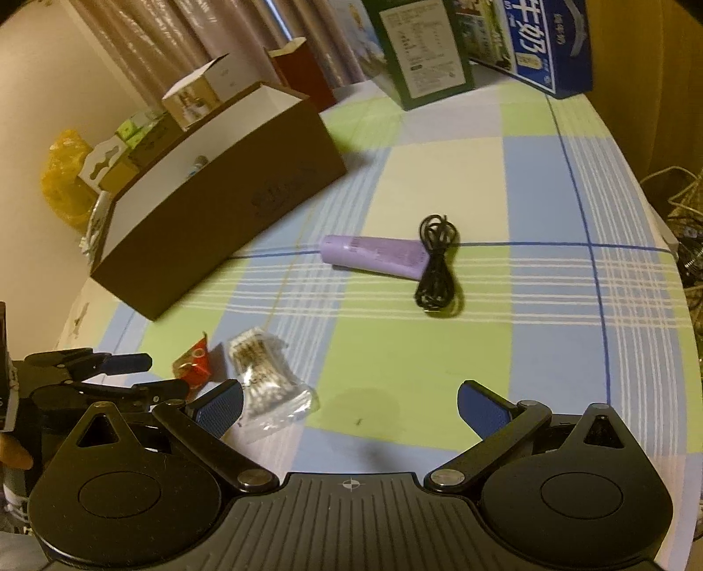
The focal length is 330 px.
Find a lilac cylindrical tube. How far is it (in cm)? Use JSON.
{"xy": [404, 258], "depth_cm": 28.5}
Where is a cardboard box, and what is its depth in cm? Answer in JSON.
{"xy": [172, 226], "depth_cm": 33.6}
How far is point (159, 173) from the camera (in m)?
0.48
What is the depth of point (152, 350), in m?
0.37
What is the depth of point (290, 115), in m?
0.32
